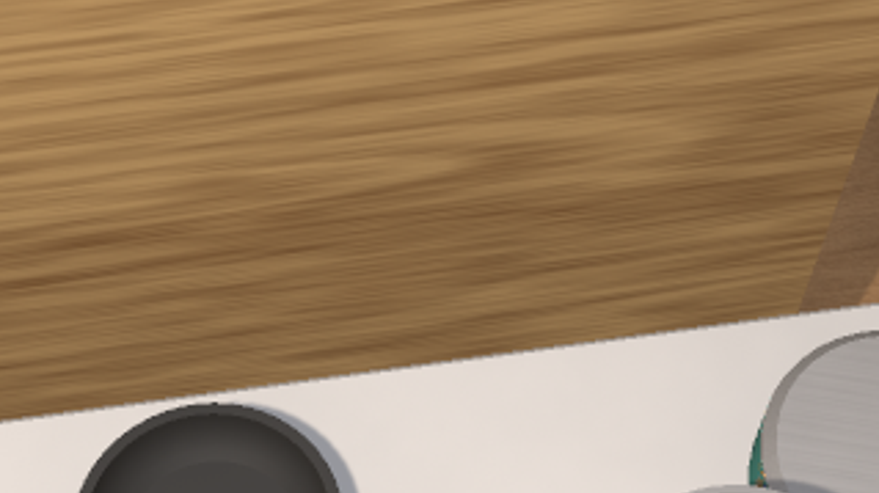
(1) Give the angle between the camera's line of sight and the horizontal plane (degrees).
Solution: 61
